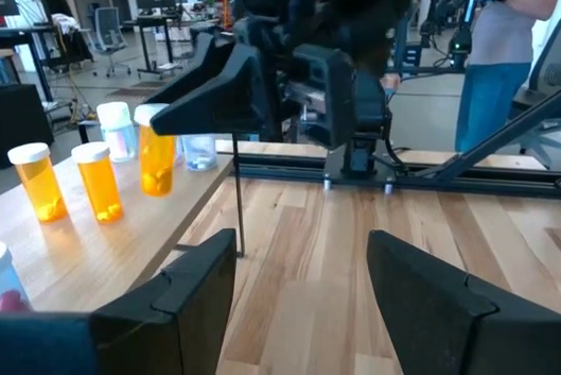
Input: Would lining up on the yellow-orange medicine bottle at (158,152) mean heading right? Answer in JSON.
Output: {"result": false}
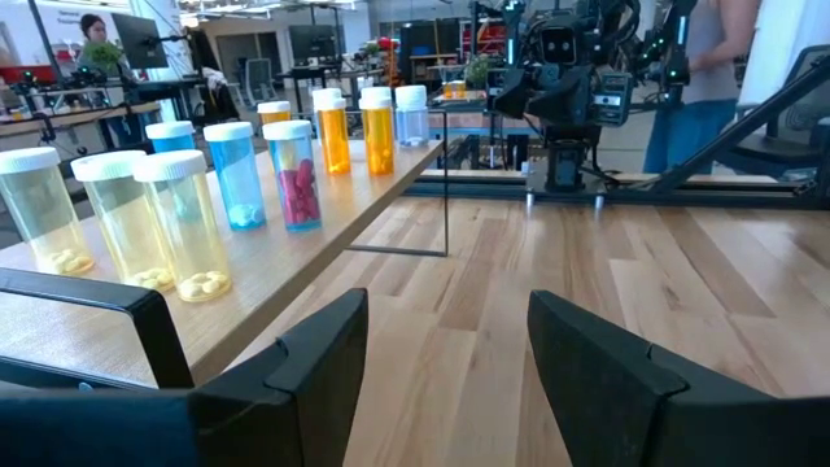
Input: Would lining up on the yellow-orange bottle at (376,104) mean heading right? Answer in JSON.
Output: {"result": false}
